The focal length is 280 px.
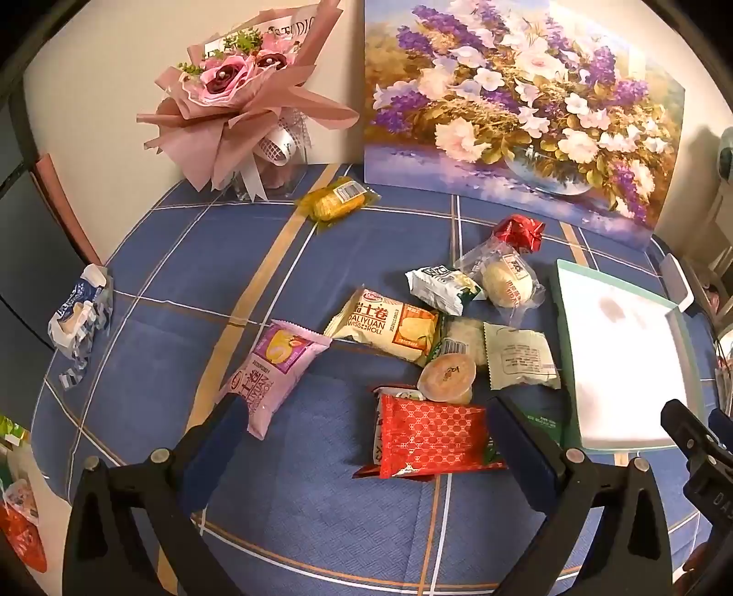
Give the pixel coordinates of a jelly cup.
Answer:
(448, 377)

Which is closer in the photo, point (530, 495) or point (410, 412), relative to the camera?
point (530, 495)

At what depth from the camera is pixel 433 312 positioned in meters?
0.26

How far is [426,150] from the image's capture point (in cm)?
37.8

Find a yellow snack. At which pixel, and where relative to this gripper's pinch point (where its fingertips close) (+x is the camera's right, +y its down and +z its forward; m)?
(337, 202), offset (-0.037, -0.184, 0.222)

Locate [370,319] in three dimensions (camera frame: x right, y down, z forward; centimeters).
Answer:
(0.4, 0.4, 24.3)

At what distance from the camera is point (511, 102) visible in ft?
0.93

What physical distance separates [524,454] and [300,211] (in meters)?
0.41

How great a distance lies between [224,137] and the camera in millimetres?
295

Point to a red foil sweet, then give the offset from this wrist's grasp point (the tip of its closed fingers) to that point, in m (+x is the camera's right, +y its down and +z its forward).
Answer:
(520, 232), offset (0.191, -0.136, 0.166)

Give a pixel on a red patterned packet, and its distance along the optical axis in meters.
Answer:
(431, 433), 0.186 meters

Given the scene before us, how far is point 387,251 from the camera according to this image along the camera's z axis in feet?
1.12

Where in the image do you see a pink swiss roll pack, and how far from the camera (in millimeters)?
(270, 372), 215 millimeters

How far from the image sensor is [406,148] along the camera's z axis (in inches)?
15.08

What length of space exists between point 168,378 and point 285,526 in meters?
0.20

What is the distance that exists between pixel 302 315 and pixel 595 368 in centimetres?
33.4

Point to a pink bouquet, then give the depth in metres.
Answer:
[243, 101], 0.246 metres

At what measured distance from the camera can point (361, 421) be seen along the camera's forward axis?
22.5cm

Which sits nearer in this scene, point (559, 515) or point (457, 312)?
point (559, 515)

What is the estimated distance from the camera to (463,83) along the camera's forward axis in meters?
0.29

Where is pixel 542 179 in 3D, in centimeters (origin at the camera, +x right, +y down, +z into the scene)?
(28.7, -22.0, 35.0)

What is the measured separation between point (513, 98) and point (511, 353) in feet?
1.20

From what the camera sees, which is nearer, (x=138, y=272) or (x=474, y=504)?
(x=474, y=504)
